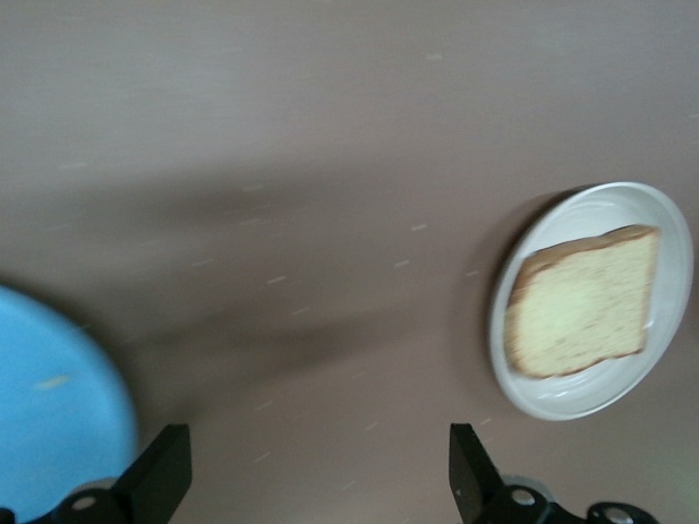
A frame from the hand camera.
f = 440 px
> The beige plate seen at <572, 396> closer than the blue plate seen at <34, 411>? Reply YES or NO.
NO
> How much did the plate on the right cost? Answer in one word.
Unknown
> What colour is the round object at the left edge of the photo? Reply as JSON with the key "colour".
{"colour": "blue"}
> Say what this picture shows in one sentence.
A slice of bread sits on a white plate on a greyish-brown surface, with part of a round blue object at the left and black gripper fingers at the bottom edge.
